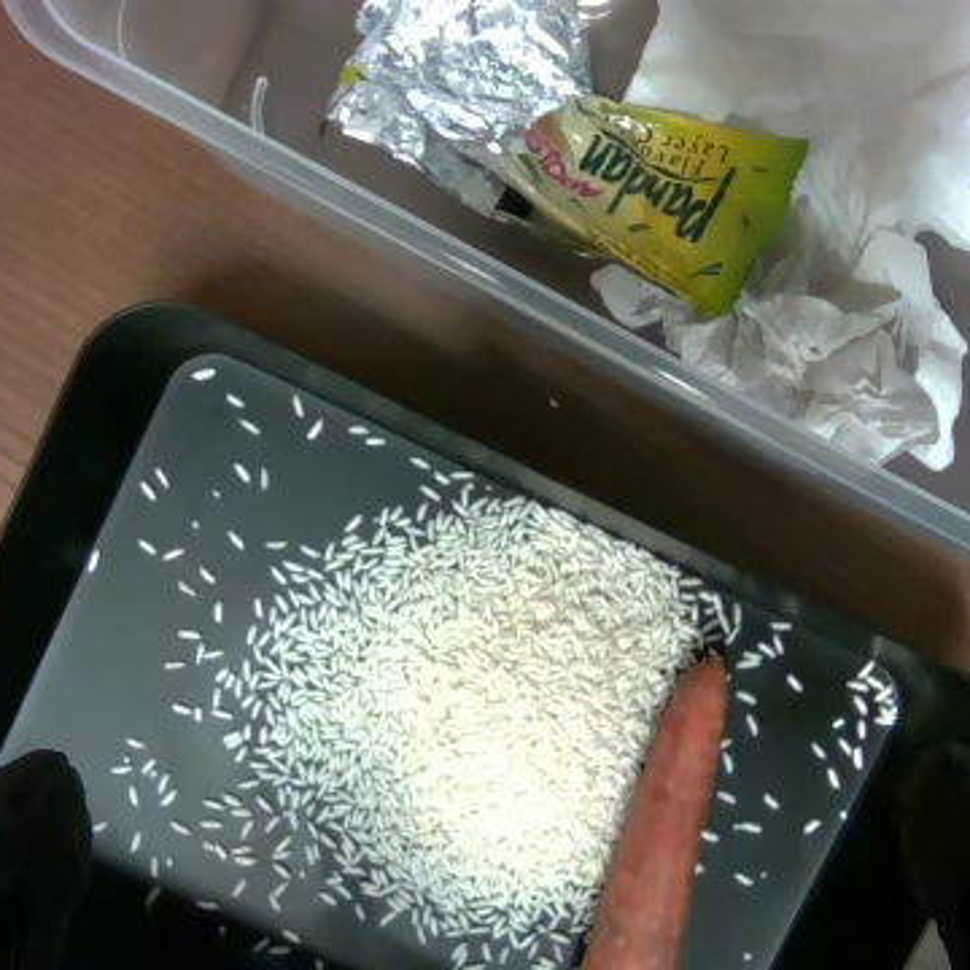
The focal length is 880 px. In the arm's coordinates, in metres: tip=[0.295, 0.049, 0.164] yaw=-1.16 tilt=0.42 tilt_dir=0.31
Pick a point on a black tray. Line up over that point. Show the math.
Black tray: pixel (55, 683)
Going straight down, the gripper lands at: (460, 579)
Error right in the image ≈ -0.123 m
Error up in the image ≈ -0.032 m
Image right, in the arm's axes = (cos(yaw), sin(yaw)) = (cos(-1.16), sin(-1.16)) = (0.399, -0.917)
Image up, in the arm's axes = (-sin(yaw), cos(yaw)) = (0.917, 0.399)
Move = error right × image right + error up × image up = -0.123 × (0.399, -0.917) + (-0.032) × (0.917, 0.399) = (-0.078, 0.100) m
New position = tip + move = (0.295, 0.049) + (-0.078, 0.100) = (0.217, 0.149) m
Length of the move = √((-0.078)² + 0.100²) = 0.127 m
Lined up before moving (within 0.02 m)? 0.127 ≥ 0.02, so no
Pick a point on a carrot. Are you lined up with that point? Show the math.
Carrot: pixel (648, 893)
Going straight down, the gripper lands at: (460, 579)
Error right in the image ≈ 0.053 m
Error up in the image ≈ -0.088 m
Image right, in the arm's axes = (cos(yaw), sin(yaw)) = (cos(-1.16), sin(-1.16)) = (0.399, -0.917)
Image up, in the arm's axes = (-sin(yaw), cos(yaw)) = (0.917, 0.399)
Move = error right × image right + error up × image up = 0.053 × (0.399, -0.917) + (-0.088) × (0.917, 0.399) = (-0.060, -0.084) m
New position = tip + move = (0.295, 0.049) + (-0.060, -0.084) = (0.235, -0.035) m
Length of the move = √((-0.060)² + (-0.084)²) = 0.103 m
Lined up (within 0.02 m)? 0.103 ≥ 0.02, so no
